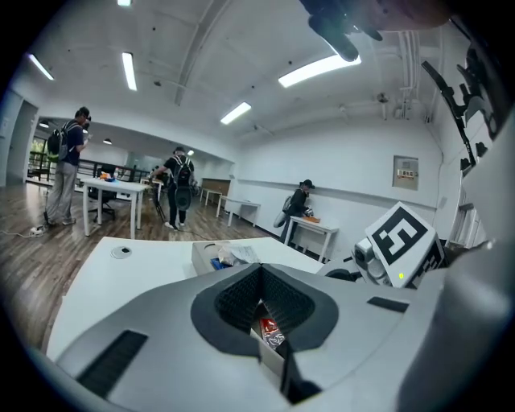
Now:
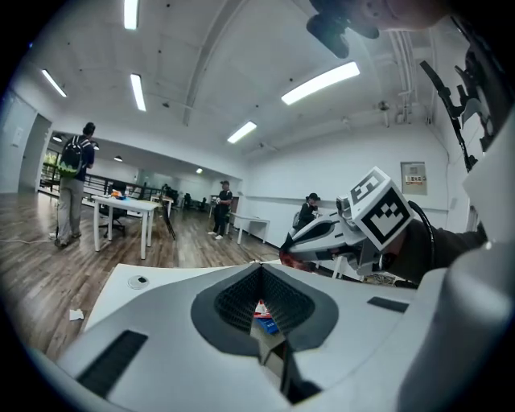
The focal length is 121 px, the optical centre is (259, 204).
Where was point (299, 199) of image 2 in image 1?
[292, 184]
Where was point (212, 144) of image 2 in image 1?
[204, 125]
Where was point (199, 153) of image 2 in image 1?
[190, 134]
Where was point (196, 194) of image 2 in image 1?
hidden
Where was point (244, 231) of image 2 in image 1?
[234, 214]
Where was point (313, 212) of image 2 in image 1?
[306, 199]
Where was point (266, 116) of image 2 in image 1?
[262, 98]
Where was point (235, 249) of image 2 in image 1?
[225, 231]
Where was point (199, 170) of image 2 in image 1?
[190, 152]
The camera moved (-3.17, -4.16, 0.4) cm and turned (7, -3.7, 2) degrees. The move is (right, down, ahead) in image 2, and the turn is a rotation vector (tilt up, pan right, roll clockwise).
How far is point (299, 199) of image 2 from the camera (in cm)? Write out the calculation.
Match in image 1: (292, 184)
Lens distortion: small
Corrected for the turn = (292, 184) rotated by (-7, 3.7, -2) degrees = (300, 197)
Parallax in y = 197 - 199 = -2 px, too small to triangulate
Estimated depth ~ 293.3 cm
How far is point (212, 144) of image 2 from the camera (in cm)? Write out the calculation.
Match in image 1: (204, 125)
Lens distortion: too large to triangulate
Estimated depth ~ 401.1 cm
